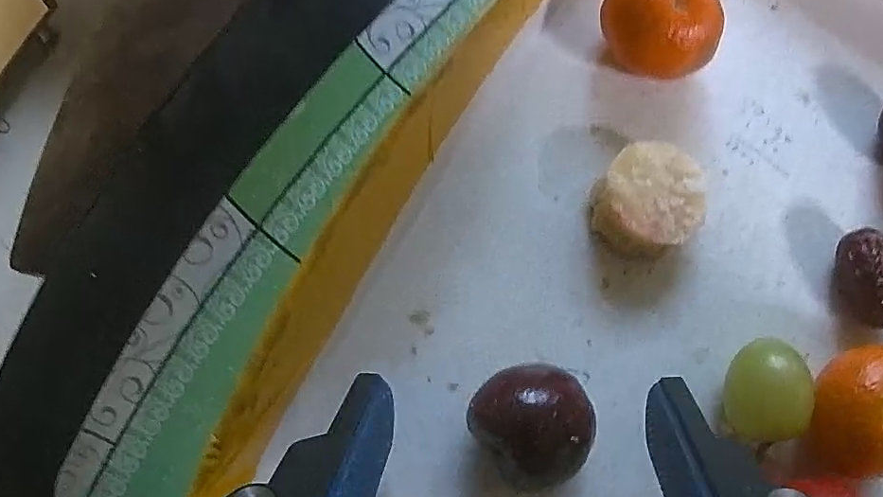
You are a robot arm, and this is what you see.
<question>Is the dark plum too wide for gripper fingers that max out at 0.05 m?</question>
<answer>no</answer>
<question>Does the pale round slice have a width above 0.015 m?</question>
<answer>yes</answer>
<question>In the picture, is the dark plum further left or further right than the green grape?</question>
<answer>left</answer>
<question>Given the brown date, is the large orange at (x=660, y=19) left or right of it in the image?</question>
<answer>left</answer>
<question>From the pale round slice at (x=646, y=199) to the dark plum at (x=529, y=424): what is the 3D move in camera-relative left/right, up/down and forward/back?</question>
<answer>left by 0.031 m, then down by 0.051 m, then back by 0.027 m</answer>
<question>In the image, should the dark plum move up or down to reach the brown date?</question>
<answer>up</answer>
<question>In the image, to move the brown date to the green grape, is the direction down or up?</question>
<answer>down</answer>
